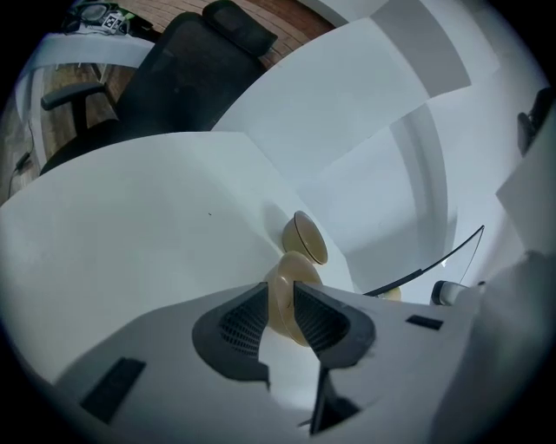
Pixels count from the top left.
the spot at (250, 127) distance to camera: 40.7 cm.
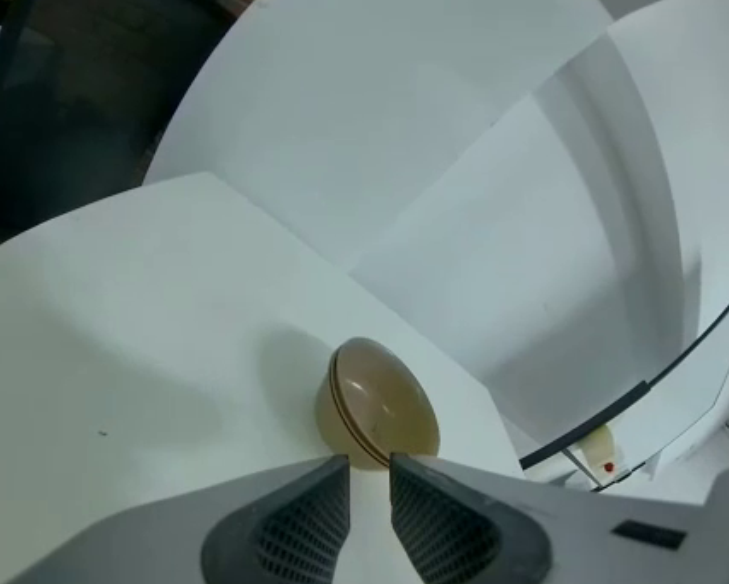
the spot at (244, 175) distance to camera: 37.9 cm.
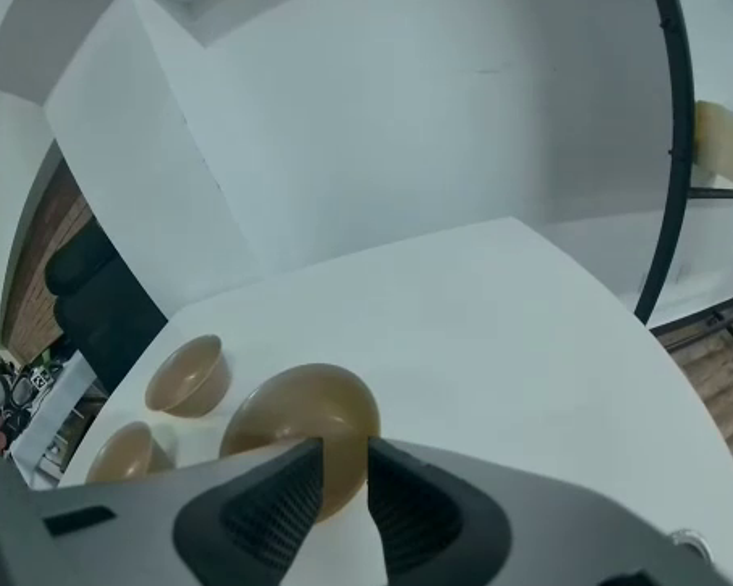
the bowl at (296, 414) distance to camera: 14.8 cm.
